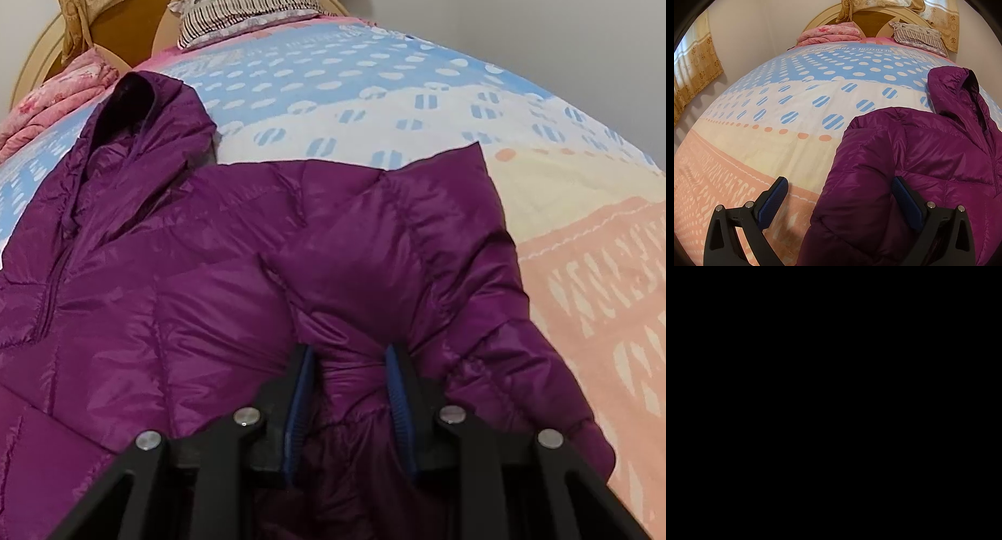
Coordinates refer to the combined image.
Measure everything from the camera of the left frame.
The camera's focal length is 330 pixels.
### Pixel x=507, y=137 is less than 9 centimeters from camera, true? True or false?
false

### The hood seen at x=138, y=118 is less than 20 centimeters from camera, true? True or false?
false

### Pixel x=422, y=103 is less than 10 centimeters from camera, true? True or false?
false

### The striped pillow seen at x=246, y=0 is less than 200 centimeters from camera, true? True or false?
true

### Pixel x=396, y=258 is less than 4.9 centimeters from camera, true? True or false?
false

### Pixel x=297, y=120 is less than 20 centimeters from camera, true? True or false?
false

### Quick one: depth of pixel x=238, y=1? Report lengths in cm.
92.2

